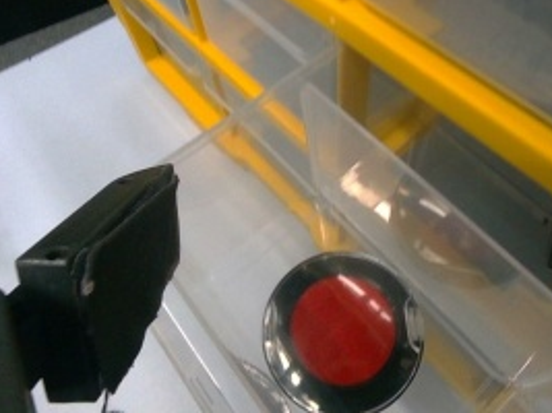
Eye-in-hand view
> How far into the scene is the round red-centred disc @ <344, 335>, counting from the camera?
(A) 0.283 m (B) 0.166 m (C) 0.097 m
(B) 0.166 m
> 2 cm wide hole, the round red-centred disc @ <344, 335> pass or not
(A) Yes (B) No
(B) No
